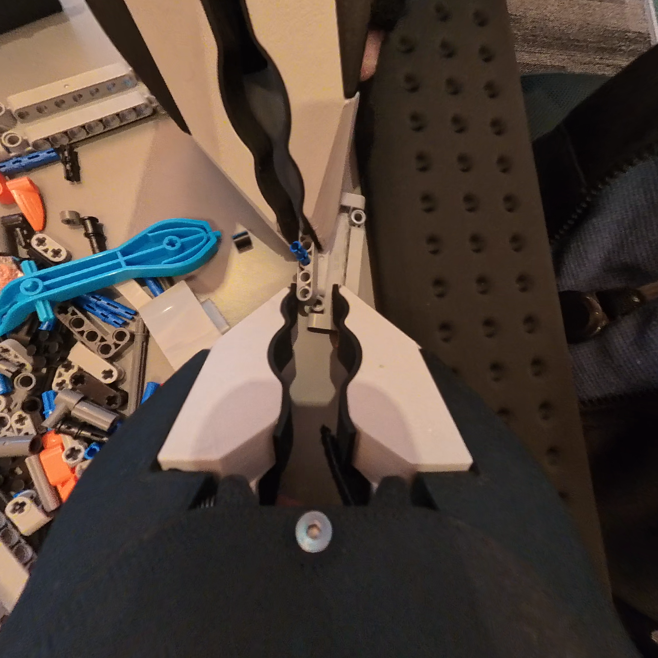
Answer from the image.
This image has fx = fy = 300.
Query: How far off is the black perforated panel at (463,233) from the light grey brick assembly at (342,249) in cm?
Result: 6.1
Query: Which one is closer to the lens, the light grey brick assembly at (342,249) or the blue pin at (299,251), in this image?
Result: blue pin
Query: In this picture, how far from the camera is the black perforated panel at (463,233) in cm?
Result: 15.4
